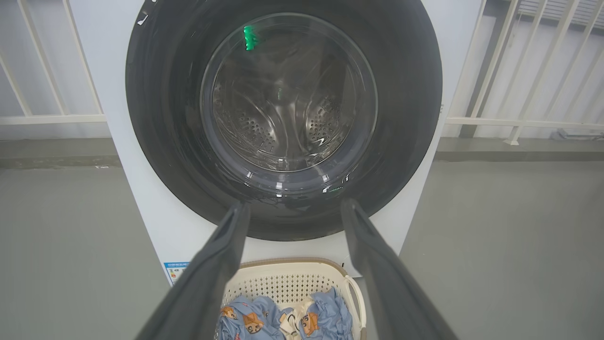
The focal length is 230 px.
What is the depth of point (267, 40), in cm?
35.3
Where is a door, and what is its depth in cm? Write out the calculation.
Pixel: (401, 117)
Endpoints: (131, 120), (437, 120)
Apparent size = 437 - 131 = 306 px
Actual size ≈ 47.1 cm
Distance from the camera = focal length * actual size / apparent size = 230 * 47.1 / 306 = 35.4 cm
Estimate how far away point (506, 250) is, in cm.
74.5
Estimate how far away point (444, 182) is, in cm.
113.1
